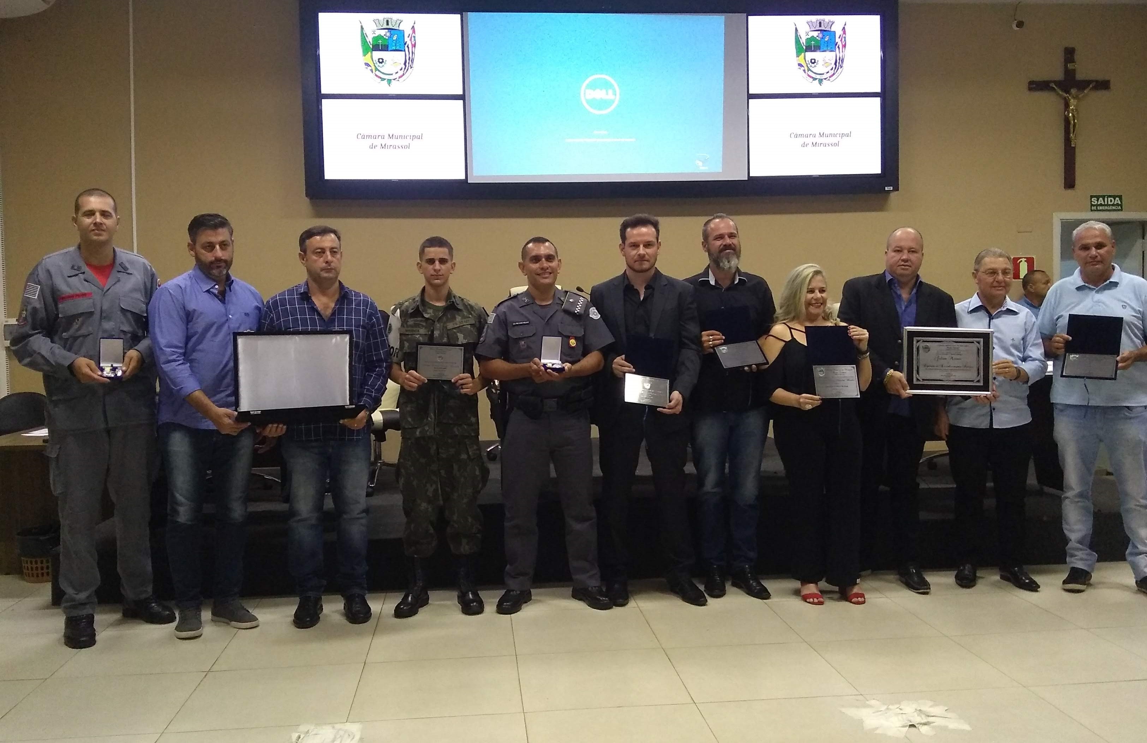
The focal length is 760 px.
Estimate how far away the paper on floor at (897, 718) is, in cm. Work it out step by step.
Edge pixels: (841, 709), (970, 730)
True size ~ 38.8 cm
Apparent size = sqrt((970 - 841)**2 + (730 - 709)**2) = 131 px
Depth = focal length * true size / apparent size = 760 * 38.8 / 131 = 225.1 cm
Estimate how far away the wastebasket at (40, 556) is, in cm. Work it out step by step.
Edge pixels: (38, 525), (38, 582)
True size ~ 28.4 cm
Apparent size = 582 - 525 = 57 px
Depth = focal length * true size / apparent size = 760 * 28.4 / 57 = 378.7 cm
